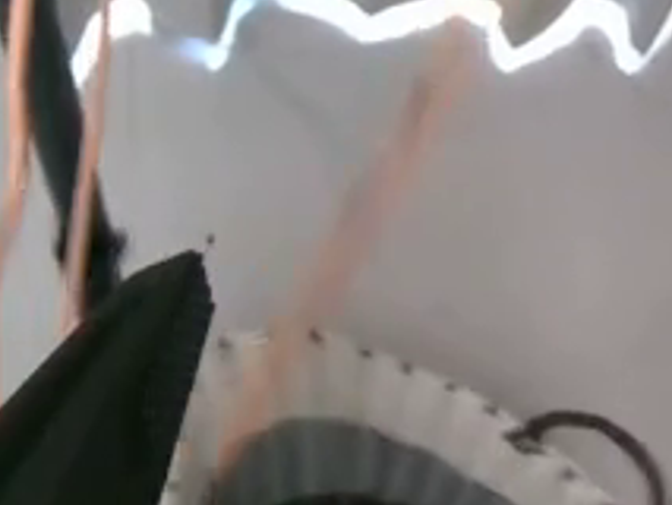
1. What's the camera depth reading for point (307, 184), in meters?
1.35 m
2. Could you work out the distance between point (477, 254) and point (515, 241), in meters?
0.06 m
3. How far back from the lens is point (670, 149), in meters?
1.43 m
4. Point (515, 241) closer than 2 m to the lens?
Yes
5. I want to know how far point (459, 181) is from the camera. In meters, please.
1.37 m
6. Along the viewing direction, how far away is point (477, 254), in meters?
1.33 m
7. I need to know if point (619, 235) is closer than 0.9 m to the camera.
No
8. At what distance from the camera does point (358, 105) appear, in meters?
1.41 m
